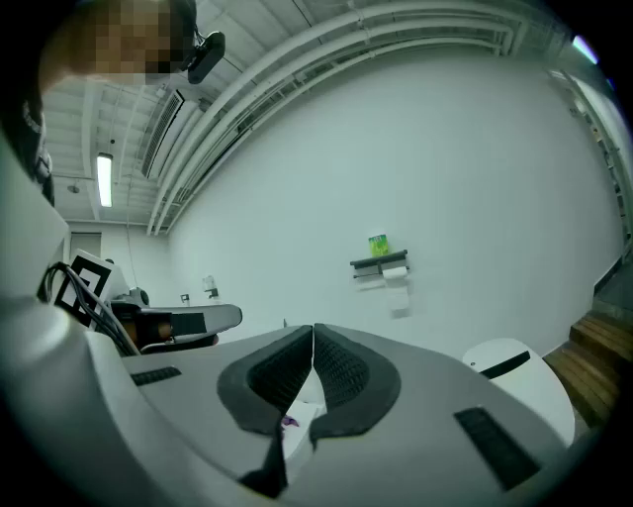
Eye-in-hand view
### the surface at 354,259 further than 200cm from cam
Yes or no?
No.

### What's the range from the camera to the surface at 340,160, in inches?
The surface at 340,160 sits about 35.2in away.

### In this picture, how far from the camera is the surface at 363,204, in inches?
The depth is 32.9in.

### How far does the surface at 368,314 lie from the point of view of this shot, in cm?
That's 83.5cm.

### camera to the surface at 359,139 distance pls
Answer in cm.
Close to 83.0cm.

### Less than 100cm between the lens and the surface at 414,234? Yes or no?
Yes.

